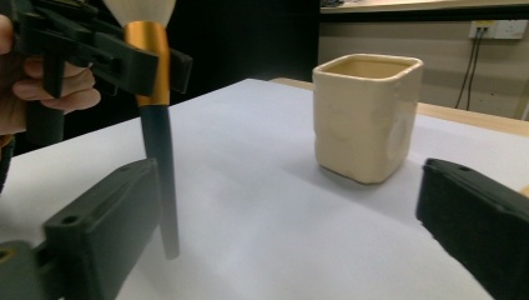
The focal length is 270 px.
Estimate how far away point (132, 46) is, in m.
0.143
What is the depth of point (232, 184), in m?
0.298
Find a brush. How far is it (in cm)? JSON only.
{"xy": [142, 15], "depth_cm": 15.7}
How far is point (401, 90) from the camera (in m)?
0.224
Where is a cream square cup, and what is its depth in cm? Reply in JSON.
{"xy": [366, 84], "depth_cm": 21.9}
